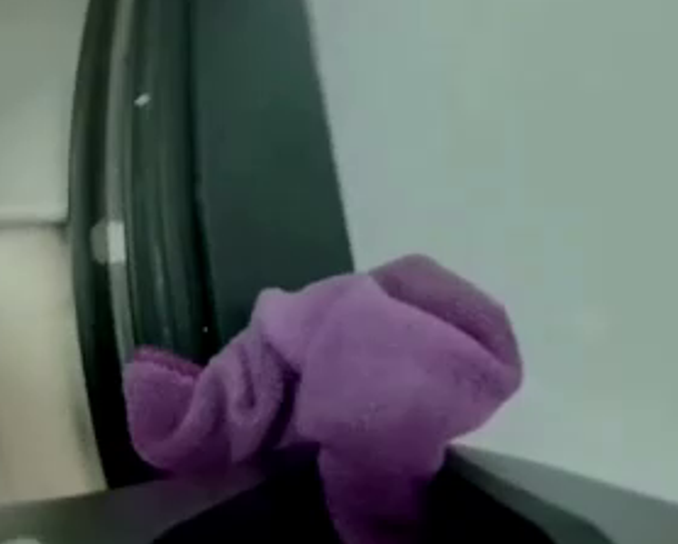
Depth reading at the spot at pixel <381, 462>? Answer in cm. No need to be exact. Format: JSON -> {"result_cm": 8}
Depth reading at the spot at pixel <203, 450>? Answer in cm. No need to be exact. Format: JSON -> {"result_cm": 10}
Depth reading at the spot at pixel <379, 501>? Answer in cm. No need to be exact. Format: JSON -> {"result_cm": 8}
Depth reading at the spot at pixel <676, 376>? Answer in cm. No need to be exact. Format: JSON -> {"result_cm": 8}
